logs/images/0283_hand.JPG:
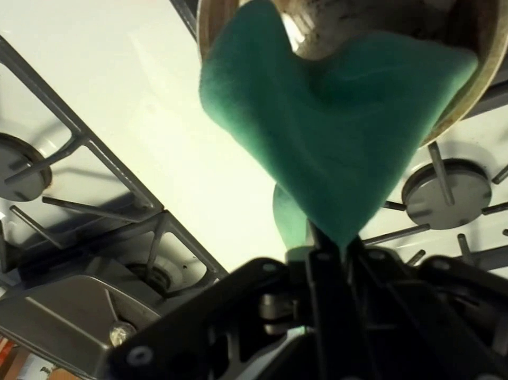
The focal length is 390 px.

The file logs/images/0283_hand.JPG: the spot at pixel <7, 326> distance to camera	51cm
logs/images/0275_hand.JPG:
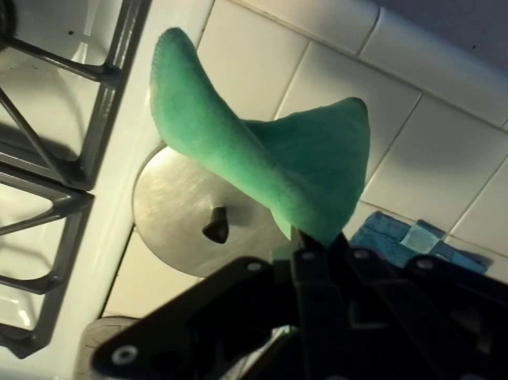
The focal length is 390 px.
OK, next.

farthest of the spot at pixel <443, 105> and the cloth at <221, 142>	The spot at pixel <443, 105>
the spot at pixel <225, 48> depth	32cm
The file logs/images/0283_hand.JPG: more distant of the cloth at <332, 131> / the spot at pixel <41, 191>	The spot at pixel <41, 191>
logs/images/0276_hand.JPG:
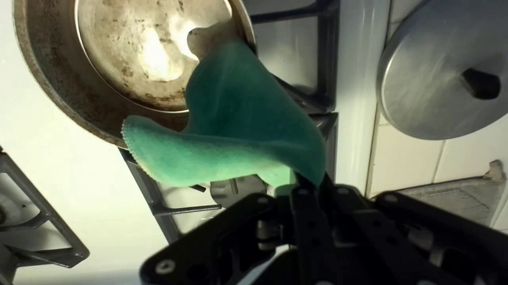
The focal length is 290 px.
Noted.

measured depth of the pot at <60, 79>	23cm
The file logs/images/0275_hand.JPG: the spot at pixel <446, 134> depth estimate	36cm
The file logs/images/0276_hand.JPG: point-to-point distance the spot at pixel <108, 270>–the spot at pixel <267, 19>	54cm
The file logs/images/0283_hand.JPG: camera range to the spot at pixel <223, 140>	37cm
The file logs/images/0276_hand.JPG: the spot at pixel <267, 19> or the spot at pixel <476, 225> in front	The spot at pixel <476, 225>
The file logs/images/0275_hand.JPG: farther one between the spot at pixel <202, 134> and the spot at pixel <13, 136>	The spot at pixel <13, 136>
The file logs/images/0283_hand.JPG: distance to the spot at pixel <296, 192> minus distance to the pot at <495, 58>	-6cm
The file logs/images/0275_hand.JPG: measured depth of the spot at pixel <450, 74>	33cm
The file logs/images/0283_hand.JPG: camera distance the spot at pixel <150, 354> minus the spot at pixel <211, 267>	-42cm
